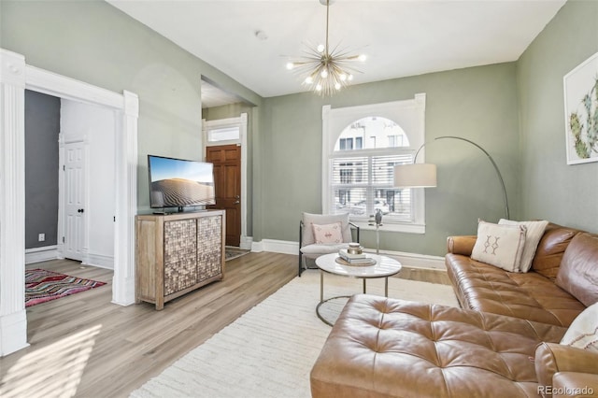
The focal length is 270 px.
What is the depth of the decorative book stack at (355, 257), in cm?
256.6
